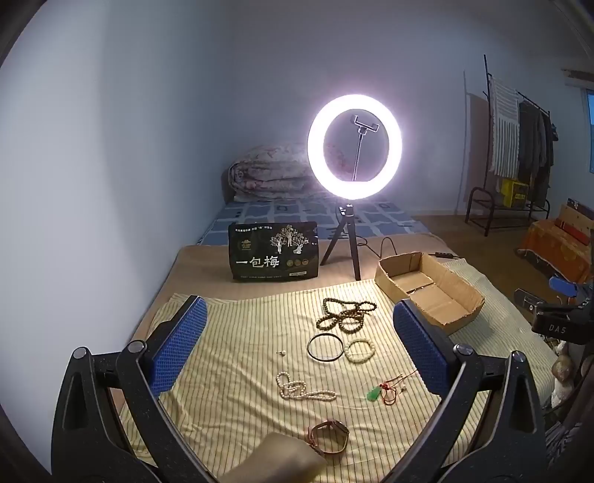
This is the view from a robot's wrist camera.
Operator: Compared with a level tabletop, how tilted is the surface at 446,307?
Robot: 4°
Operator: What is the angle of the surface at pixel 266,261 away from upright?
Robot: 23°
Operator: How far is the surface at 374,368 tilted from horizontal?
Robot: 0°
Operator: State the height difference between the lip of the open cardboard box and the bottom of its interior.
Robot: 2.2 inches
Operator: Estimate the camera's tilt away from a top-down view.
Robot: 65°
